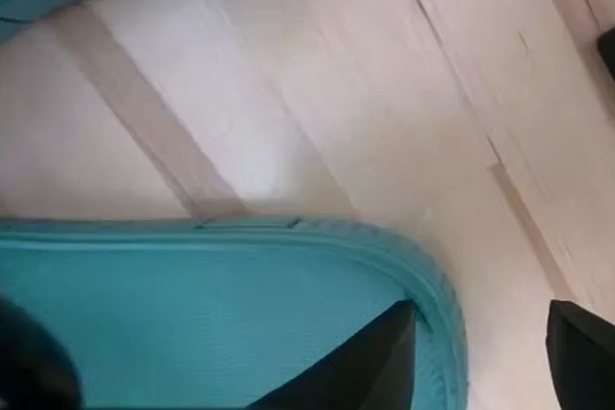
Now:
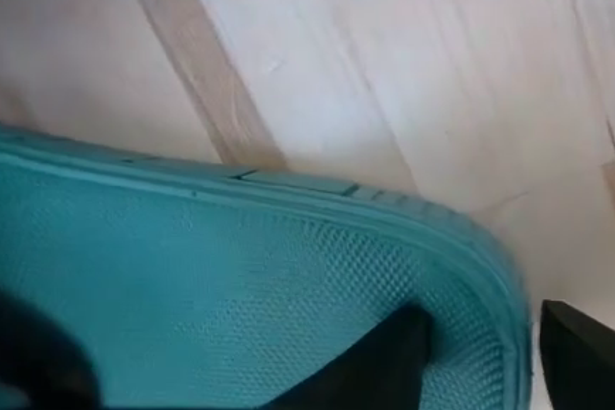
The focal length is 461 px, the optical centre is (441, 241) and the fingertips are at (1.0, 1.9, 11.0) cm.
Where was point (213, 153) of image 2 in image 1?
[184, 206]
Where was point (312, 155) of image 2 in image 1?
[264, 197]
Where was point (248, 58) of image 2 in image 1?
[200, 127]
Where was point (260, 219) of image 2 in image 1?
[224, 257]
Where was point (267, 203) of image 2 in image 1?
[227, 244]
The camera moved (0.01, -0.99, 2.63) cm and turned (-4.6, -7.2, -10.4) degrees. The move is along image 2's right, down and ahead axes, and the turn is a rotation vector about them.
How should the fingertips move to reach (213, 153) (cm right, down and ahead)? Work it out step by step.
In image 1: (184, 206)
Lens distortion: small
Without the rotation = (184, 206) rotated by (4.6, 7.2, 10.4) degrees = (265, 133)
Disparity in x = 265 - 213 = 52 px
Pixels from centre = 265 - 441 = -176 px
Depth = (focal length * move right - pixels from centre * move ahead) / disparity = (461 * 0.01 - (-176) * 2.63) / 52 = (4.61 - (-462.88)) / 52 = 467.49 / 52 = 9.0 cm
Right of the camera = (x - centre x) * depth / focal length = (213 - 441) * 9.0 / 461 = -4.5 cm
Down from the camera = (y - centre y) * depth / focal length = (153 - 241) * 9.0 / 461 = -1.7 cm
Offset = (right, down, depth) - fingertips = (-4.5, -1.7, 9.0) - (1.0, 1.9, 11.0) = (-5.5, -3.6, -2.0) cm
Between the fingers? no
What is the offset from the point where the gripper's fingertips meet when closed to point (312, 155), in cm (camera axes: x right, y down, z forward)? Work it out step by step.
In image 1: (264, 197)
Lens distortion: small
Without the rotation = (264, 197) rotated by (4.6, 7.2, 10.4) degrees = (339, 136)
Disparity in x = 339 - 312 = 27 px
Pixels from centre = 339 - 441 = -102 px
Depth = (focal length * move right - pixels from centre * move ahead) / disparity = (461 * 0.01 - (-102) * 2.63) / 27 = (4.61 - (-268.26)) / 27 = 272.87 / 27 = 10.1 cm
Right of the camera = (x - centre x) * depth / focal length = (312 - 441) * 10.1 / 461 = -2.8 cm
Down from the camera = (y - centre y) * depth / focal length = (155 - 241) * 10.1 / 461 = -1.9 cm
Offset = (right, down, depth) - fingertips = (-2.8, -1.9, 10.1) - (1.0, 1.9, 11.0) = (-3.8, -3.8, -0.9) cm
Between the fingers? no
